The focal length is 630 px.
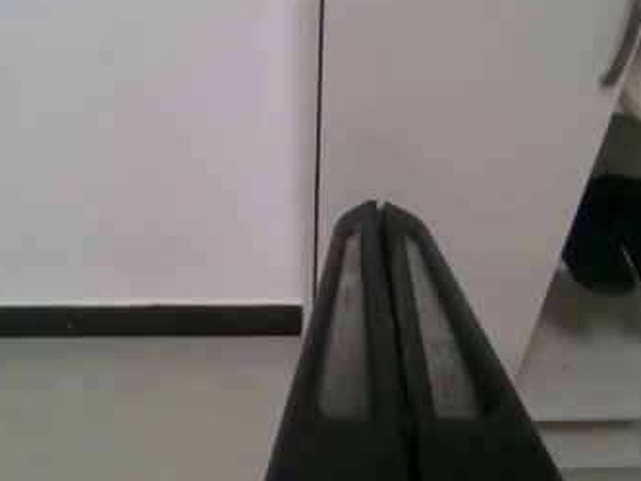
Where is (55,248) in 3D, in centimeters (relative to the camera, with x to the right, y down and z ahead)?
(-45.9, 1.3, 108.8)

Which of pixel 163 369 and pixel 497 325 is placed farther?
pixel 163 369

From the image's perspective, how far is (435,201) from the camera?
2.131ft

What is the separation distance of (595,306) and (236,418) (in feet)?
2.150

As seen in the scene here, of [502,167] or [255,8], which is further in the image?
[255,8]

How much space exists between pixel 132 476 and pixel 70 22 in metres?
0.699

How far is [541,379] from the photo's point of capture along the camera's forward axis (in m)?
0.995

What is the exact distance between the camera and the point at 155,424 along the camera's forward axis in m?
1.087

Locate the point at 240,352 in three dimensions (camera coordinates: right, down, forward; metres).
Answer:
(-0.152, 0.211, 1.186)

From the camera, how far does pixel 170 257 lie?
1.105 m

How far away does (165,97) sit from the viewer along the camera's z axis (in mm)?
911

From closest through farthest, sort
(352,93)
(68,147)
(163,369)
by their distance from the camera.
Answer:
(352,93) < (68,147) < (163,369)

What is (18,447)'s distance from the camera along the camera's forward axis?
1.053 metres

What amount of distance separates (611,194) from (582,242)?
0.112 metres

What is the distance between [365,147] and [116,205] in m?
0.574

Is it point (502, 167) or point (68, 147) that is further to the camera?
point (68, 147)

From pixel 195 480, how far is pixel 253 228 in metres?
0.422

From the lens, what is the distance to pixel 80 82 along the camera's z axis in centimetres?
89.4

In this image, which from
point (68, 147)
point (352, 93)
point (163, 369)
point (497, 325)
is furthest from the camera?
point (163, 369)

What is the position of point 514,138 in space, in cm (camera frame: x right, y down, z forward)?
(18.8, -9.9, 61.0)

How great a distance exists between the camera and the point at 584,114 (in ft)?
1.962

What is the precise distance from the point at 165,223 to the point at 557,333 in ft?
2.251

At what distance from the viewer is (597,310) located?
1083mm
